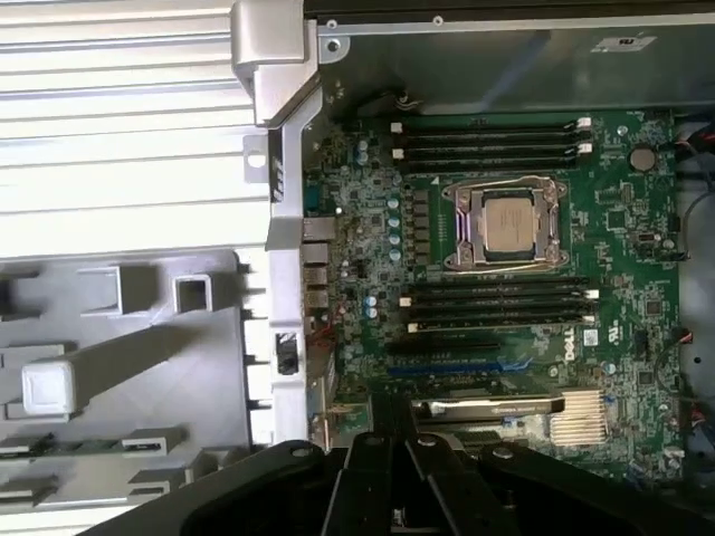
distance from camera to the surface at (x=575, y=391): 35.2 centimeters.
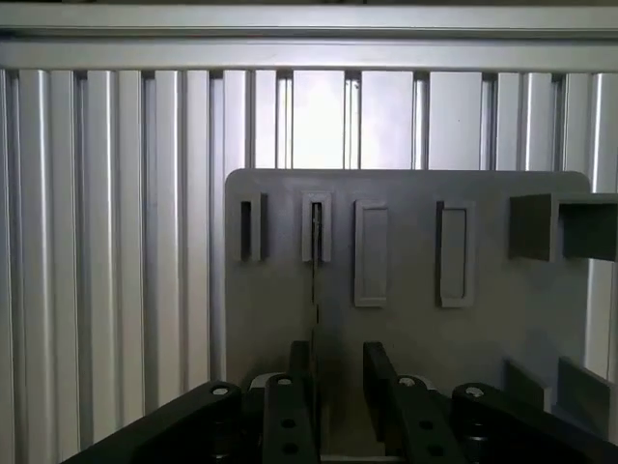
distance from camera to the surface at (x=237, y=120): 22.2 centimeters.
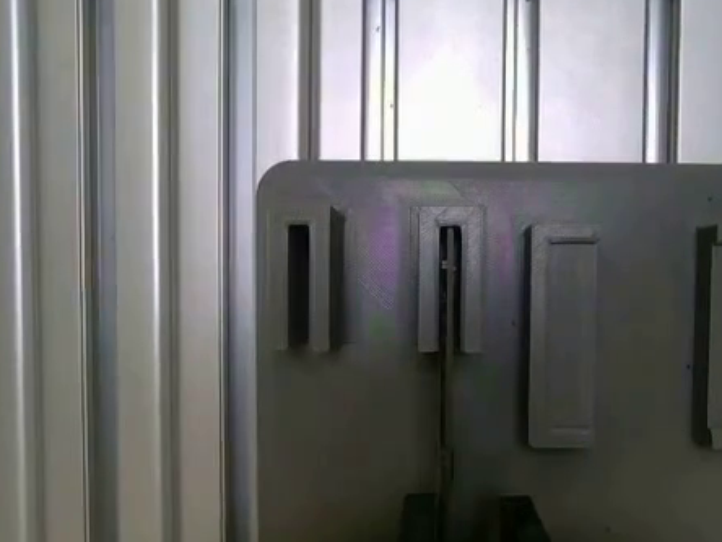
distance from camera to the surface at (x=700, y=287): 16.3 centimeters.
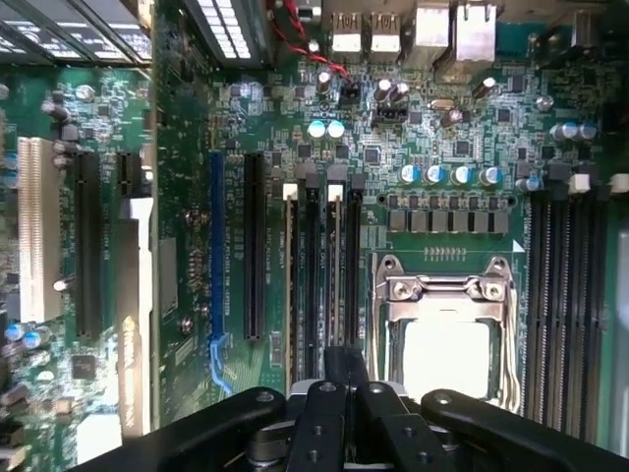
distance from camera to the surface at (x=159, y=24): 12.3 centimeters.
